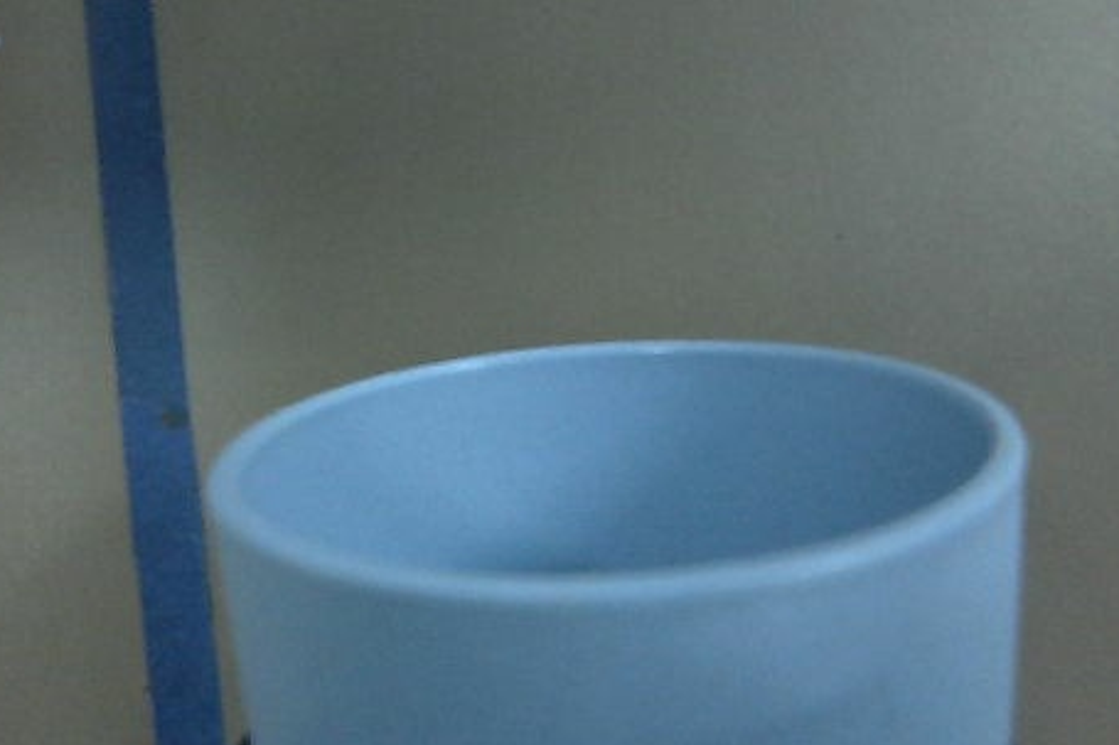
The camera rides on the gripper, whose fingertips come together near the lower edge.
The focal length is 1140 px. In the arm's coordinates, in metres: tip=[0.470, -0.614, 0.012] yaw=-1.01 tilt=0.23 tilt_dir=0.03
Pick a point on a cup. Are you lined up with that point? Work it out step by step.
Cup: pixel (633, 620)
Going straight down, the gripper lands at: (606, 727)
Error right in the image ≈ -0.009 m (as if seen from straight overhead; perspective puts the point's pixel right of the landing spot)
Error up in the image ≈ 0.026 m
Image right, in the arm's axes = (cos(yaw), sin(yaw)) = (cos(-1.01), sin(-1.01)) = (0.532, -0.847)
Image up, in the arm's axes = (-sin(yaw), cos(yaw)) = (0.847, 0.532)
Move = error right · image right + error up · image up = -0.009 · (0.532, -0.847) + 0.026 · (0.847, 0.532) = (0.017, 0.021) m
Goal = tip + move = (0.470, -0.614) + (0.017, 0.021) = (0.487, -0.593) m
Distance to move = √(0.017² + 0.021²) = 0.027 m
Lined up (within 0.02 m)? 0.027 ≥ 0.02, so no
